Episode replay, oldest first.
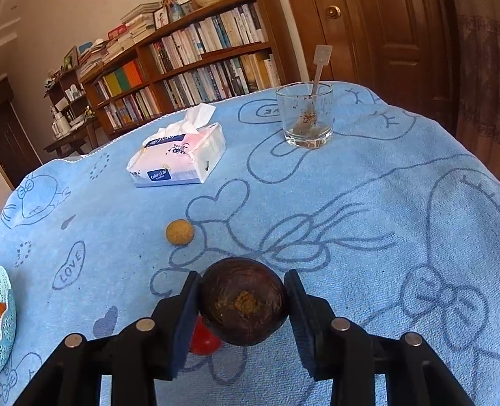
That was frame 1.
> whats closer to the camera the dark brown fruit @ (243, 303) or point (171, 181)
The dark brown fruit @ (243, 303).
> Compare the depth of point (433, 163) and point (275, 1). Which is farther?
Point (275, 1).
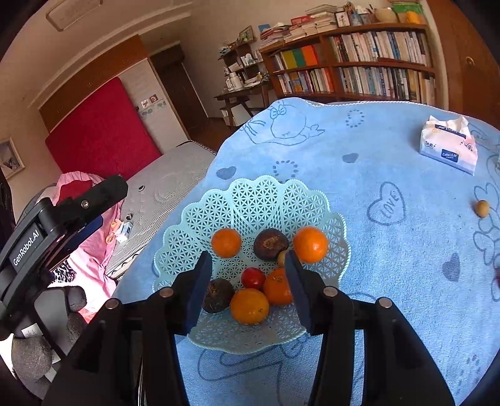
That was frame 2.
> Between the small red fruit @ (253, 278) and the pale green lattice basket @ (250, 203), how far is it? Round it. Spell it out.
Four inches.
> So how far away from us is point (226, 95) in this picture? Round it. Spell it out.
Ninety-four inches.
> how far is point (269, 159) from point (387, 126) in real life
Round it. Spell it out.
Eleven inches.
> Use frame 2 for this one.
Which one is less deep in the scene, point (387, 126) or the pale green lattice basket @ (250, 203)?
The pale green lattice basket @ (250, 203).
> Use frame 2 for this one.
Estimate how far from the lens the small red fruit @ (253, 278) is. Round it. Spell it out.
Eight inches.
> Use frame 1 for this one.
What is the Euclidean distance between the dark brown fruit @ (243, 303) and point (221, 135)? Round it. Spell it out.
Eleven inches.
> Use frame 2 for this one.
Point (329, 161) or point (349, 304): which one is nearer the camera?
Point (349, 304).
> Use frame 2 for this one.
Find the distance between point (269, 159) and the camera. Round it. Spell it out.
Fourteen inches.
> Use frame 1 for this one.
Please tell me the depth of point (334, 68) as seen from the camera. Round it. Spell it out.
Forty-three inches.
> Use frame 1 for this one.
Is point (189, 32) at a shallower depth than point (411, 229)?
No.
